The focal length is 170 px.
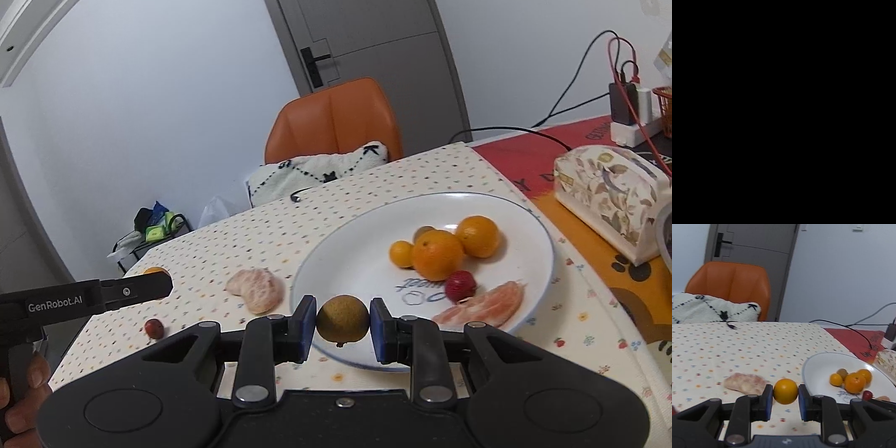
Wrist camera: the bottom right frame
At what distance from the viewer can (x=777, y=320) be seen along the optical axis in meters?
2.060

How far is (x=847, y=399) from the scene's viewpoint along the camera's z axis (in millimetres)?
298

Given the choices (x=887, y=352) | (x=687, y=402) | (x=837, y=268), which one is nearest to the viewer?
(x=687, y=402)

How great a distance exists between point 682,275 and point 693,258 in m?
0.186

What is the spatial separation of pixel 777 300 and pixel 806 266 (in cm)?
56.3

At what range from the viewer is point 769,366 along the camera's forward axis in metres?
0.358

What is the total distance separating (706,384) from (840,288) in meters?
1.139

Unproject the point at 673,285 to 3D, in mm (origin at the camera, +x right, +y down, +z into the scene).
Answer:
(-1048, -501, 1355)

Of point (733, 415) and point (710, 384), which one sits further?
point (710, 384)

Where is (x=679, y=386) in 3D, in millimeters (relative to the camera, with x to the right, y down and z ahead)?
(-178, 82, 247)

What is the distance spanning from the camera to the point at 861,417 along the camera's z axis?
0.241 feet

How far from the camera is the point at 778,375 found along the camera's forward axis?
336mm

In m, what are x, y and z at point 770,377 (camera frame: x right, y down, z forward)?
(-0.026, 0.080, 0.328)

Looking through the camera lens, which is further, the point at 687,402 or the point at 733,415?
the point at 687,402

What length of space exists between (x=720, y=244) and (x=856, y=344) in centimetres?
147.8

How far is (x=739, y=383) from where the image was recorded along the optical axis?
27.5cm

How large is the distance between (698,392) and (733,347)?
0.533ft

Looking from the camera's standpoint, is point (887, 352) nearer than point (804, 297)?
Yes

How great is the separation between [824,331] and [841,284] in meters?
0.720

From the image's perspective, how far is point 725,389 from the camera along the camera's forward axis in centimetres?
27.2

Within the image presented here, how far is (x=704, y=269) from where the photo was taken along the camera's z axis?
2.795ft

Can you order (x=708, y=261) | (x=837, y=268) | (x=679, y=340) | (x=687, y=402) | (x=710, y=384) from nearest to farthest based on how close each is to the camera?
(x=687, y=402), (x=710, y=384), (x=679, y=340), (x=837, y=268), (x=708, y=261)

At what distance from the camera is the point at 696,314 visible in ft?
2.483
